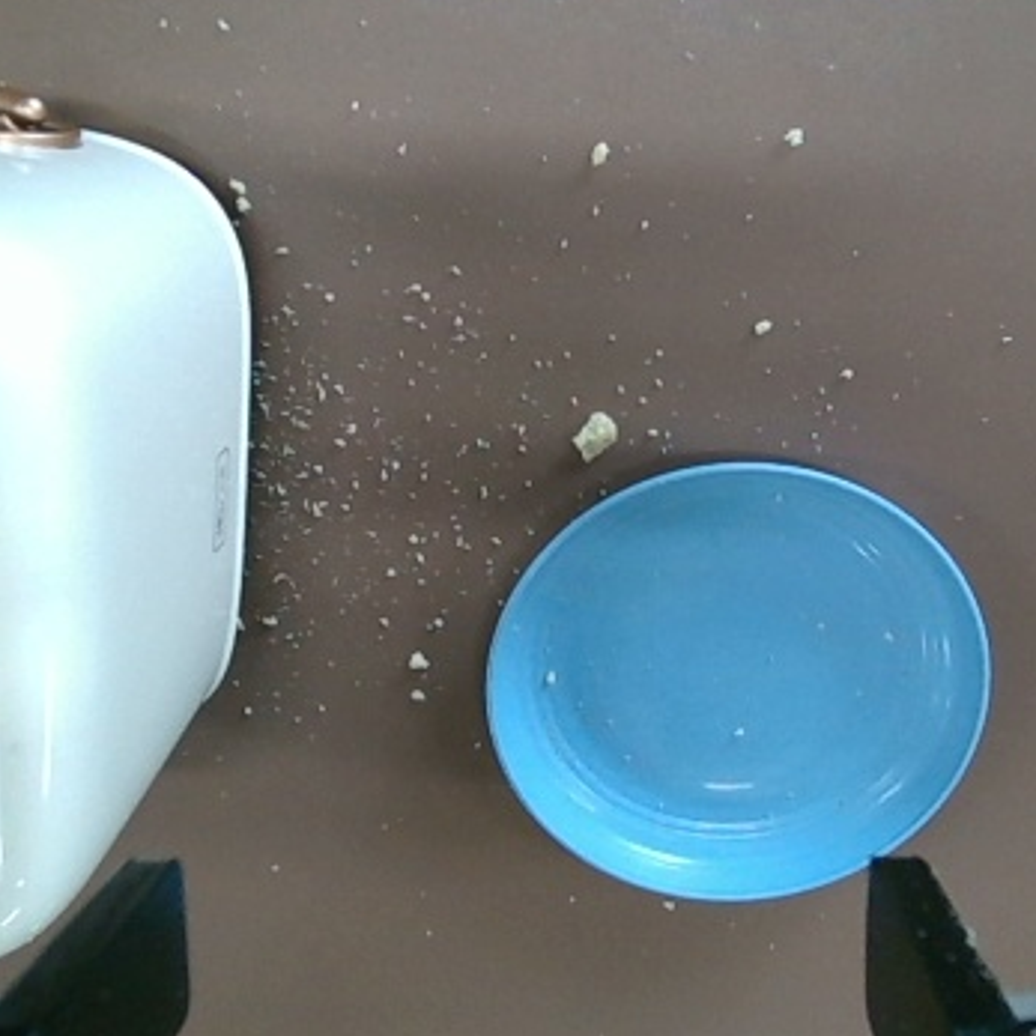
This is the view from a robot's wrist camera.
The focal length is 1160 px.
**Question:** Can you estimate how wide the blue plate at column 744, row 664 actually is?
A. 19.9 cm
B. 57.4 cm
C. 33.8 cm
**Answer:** A

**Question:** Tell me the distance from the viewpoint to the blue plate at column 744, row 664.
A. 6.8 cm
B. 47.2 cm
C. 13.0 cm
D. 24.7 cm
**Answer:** B

